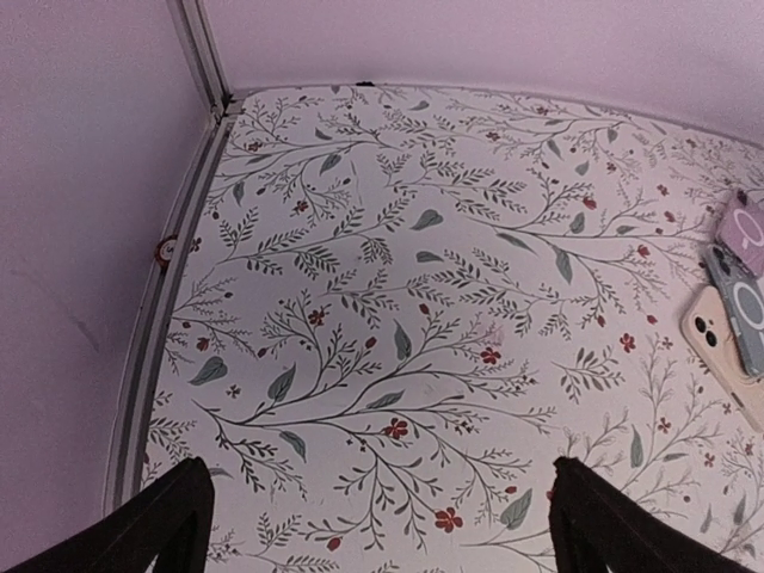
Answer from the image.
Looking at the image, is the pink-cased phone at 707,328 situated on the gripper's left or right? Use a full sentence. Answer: To center on the pink-cased phone at 707,328, the arm must translate right.
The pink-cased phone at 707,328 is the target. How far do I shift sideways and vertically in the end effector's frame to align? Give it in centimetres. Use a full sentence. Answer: To line the gripper up with the pink-cased phone at 707,328 in its own frame, it should move 30.4 cm to the right and 7.8 cm down.
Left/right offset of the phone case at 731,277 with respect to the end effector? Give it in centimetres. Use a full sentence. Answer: Lining my fingers up with the phone case at 731,277 takes a sideways move of 36.6 cm to the right.
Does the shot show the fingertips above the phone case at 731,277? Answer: No.
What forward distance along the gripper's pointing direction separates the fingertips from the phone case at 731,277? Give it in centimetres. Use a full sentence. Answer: Along where the gripper points, the separation between its tips and the phone case at 731,277 is 22.3 cm.
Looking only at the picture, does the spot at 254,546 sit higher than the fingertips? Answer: No.
